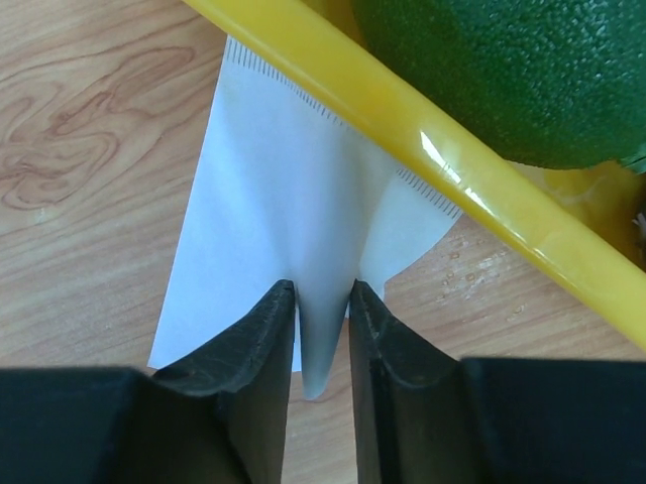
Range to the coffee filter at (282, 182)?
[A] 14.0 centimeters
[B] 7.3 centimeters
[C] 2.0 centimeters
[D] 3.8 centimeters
[A] 14.0 centimeters
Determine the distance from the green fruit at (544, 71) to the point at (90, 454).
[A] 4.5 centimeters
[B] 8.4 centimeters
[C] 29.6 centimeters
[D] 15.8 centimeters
[B] 8.4 centimeters
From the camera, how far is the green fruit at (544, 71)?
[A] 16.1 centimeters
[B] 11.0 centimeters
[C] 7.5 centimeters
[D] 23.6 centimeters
[C] 7.5 centimeters
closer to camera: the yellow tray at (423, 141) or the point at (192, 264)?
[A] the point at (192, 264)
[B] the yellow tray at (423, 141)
[B] the yellow tray at (423, 141)
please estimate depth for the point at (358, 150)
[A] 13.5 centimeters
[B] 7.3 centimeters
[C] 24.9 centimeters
[A] 13.5 centimeters
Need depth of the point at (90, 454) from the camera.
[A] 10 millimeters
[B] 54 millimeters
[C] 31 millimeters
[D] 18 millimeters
[C] 31 millimeters
